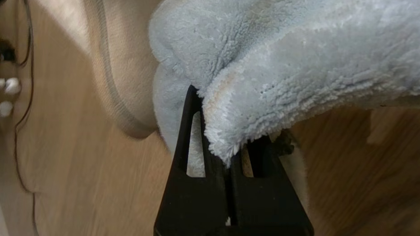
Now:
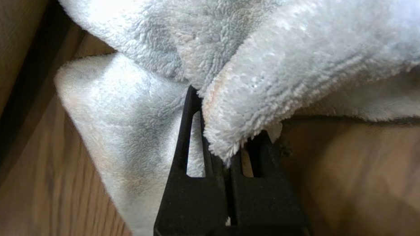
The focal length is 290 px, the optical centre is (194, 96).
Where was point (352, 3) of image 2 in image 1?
moved
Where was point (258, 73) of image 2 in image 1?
moved
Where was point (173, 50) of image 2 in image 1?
moved
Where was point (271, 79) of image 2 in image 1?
moved
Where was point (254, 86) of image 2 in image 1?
moved
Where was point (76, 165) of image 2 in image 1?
hidden
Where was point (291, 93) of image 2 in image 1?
moved
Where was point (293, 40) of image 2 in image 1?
moved
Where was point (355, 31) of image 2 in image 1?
moved
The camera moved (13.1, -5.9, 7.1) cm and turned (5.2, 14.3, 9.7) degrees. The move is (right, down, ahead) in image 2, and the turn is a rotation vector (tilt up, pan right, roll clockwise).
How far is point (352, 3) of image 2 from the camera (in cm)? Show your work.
Same point in image 1: it moved, so can't triangulate
Depth ~ 7.9 cm
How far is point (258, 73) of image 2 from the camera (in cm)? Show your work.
Same point in image 1: it moved, so can't triangulate
Depth ~ 8.5 cm
